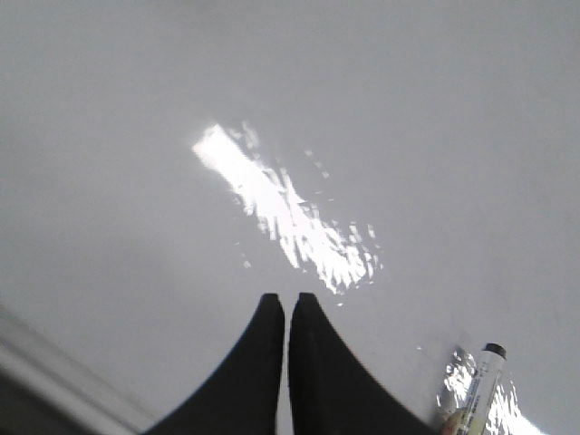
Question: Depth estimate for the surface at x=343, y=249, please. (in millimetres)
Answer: 277 mm

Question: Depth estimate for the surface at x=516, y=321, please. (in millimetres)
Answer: 349 mm

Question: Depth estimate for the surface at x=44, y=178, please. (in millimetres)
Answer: 199 mm

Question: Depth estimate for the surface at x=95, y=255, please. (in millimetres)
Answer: 205 mm

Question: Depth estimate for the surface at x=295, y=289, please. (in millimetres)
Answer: 257 mm

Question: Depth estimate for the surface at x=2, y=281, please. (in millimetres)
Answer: 186 mm

